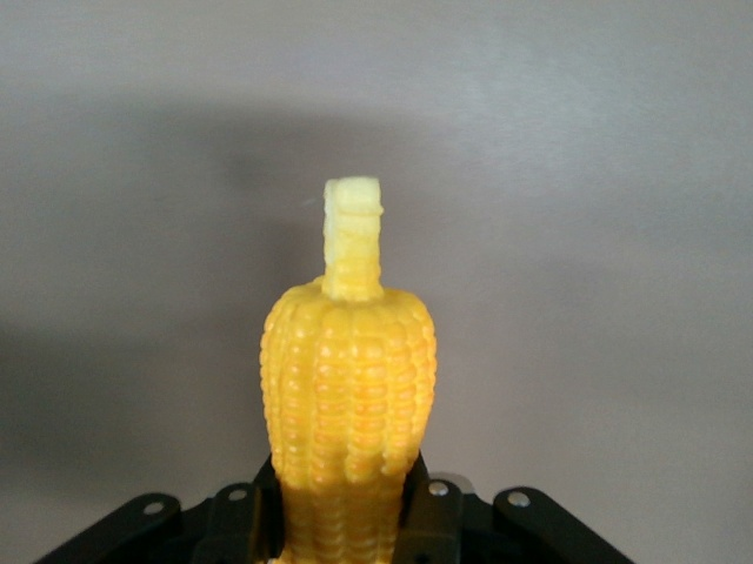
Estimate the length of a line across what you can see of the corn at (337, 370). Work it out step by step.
Physical size ≈ 4.9 cm
Opposite edges: (261, 370), (434, 370)
Size in pixels = 434 - 261 = 173 px
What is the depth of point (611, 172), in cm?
23.3
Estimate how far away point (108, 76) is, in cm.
22.6
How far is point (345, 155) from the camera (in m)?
0.23
